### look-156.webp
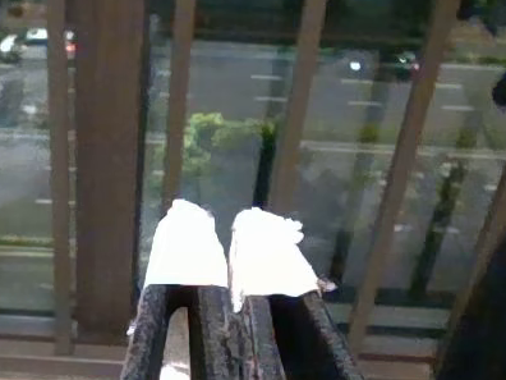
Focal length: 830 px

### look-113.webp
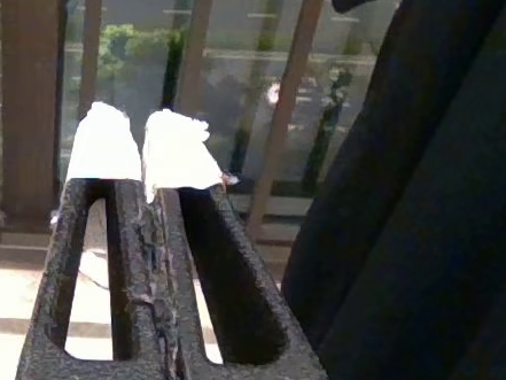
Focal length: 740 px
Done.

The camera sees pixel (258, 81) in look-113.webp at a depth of 982 mm.
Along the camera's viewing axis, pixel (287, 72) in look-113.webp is 969 mm out.
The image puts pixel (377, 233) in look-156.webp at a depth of 1019 mm.
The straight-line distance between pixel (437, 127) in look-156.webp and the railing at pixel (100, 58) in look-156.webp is 377 mm.
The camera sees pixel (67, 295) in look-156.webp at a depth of 1039 mm.
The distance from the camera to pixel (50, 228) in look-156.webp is 1022 mm.
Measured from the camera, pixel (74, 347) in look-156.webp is 1104 mm away.
